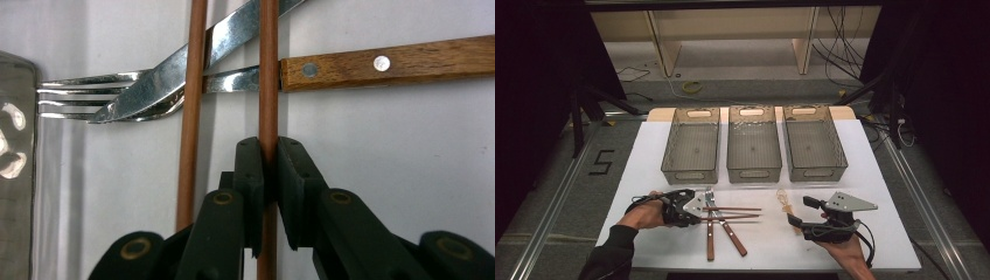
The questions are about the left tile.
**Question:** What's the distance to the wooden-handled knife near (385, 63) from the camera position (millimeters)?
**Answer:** 95

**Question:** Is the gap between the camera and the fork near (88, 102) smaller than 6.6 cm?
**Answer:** no

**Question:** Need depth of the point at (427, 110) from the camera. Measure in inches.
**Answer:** 4.0

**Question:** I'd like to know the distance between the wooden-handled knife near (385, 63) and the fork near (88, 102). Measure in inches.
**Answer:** 5.2

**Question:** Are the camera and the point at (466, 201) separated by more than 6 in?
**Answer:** no

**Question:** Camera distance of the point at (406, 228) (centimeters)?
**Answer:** 10.2

